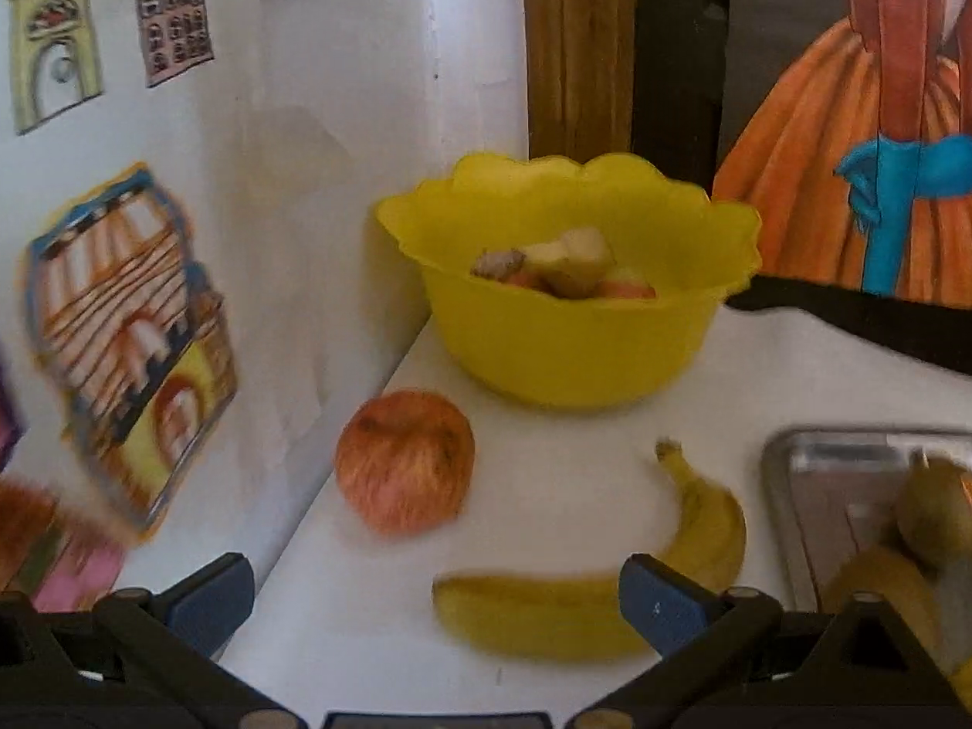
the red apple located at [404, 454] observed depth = 23.1 centimeters
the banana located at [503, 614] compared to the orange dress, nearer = The banana
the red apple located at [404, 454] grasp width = 6.1 centimeters
